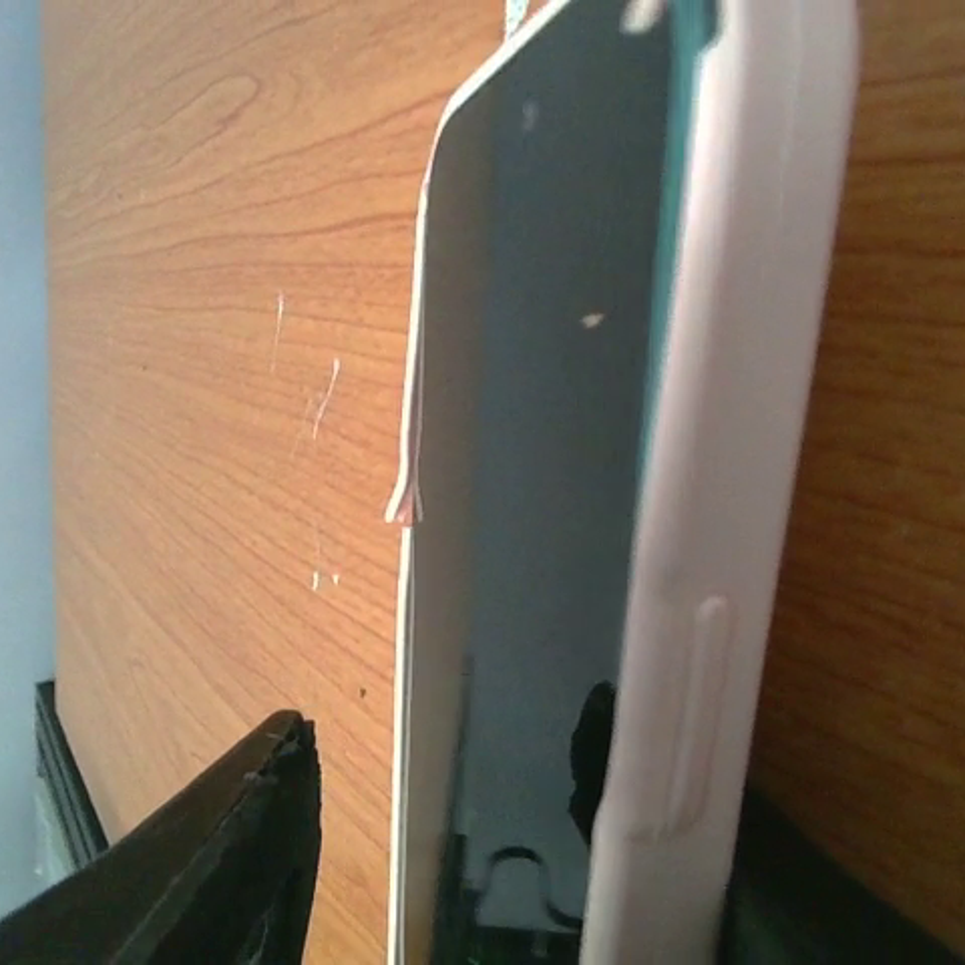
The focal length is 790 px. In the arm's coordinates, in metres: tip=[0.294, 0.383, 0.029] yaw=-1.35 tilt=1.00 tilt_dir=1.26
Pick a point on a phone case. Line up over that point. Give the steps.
Phone case: pixel (736, 403)
Where the gripper would land: (601, 713)
Error right in the picture ≈ 0.043 m
Error up in the picture ≈ 0.038 m
Picture right, in the arm's axes = (cos(yaw), sin(yaw)) = (cos(-1.35), sin(-1.35)) = (0.219, -0.976)
Picture up, in the arm's axes = (-sin(yaw), cos(yaw)) = (0.976, 0.219)
Move = error right × picture right + error up × picture up = 0.043 × (0.219, -0.976) + 0.038 × (0.976, 0.219) = (0.047, -0.034) m
New position = tip + move = (0.294, 0.383) + (0.047, -0.034) = (0.341, 0.349) m
Distance to move = √(0.047² + (-0.034)²) = 0.058 m
Lined up to begin with (within 0.02 m)? 0.058 ≥ 0.02, so no
